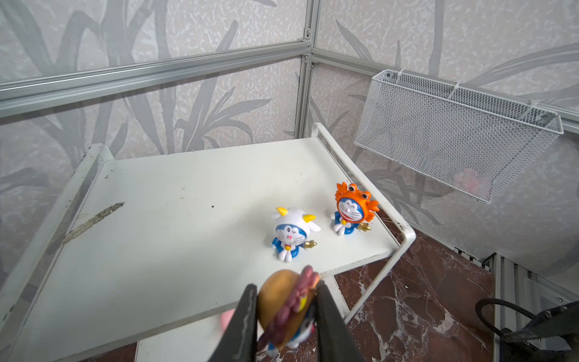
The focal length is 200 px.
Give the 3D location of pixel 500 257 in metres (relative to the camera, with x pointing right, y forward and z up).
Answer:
(0.617, 0.590, -0.210)

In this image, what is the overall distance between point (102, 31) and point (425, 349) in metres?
0.797

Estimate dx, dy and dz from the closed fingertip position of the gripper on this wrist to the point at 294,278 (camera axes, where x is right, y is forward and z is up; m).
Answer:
(0.004, -0.002, 0.009)

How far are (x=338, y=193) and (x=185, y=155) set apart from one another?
0.206 metres

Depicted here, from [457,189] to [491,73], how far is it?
0.248m

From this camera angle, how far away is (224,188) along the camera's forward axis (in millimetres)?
234

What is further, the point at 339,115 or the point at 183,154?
the point at 339,115

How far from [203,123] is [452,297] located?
0.742 m

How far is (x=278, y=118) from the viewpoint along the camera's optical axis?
0.740 meters

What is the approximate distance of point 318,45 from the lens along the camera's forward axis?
657 mm

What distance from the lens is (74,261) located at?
0.537ft

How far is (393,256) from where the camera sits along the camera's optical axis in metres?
0.195

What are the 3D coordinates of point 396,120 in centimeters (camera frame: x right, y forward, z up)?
(31.7, 59.7, 16.3)

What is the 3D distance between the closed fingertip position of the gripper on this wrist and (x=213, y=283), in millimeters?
91

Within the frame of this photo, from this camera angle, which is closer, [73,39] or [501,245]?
[73,39]

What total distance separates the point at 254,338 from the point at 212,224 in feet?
0.485

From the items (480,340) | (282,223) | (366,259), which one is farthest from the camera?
(480,340)

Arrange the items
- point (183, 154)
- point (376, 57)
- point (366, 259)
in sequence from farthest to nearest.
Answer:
point (376, 57) → point (183, 154) → point (366, 259)

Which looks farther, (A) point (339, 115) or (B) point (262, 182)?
(A) point (339, 115)

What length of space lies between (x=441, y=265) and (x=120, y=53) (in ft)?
2.782

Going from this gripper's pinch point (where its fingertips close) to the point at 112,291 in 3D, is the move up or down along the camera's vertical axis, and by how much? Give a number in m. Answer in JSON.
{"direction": "down", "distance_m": 0.027}

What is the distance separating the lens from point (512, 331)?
0.442 m

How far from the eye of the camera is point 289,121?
0.798 meters

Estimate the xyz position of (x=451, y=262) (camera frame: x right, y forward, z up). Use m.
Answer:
(0.456, 0.567, -0.217)

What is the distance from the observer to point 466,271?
551mm

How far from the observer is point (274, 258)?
17.9 centimetres

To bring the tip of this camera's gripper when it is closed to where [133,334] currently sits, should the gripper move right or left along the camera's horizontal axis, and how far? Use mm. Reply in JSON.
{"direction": "left", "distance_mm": 102}
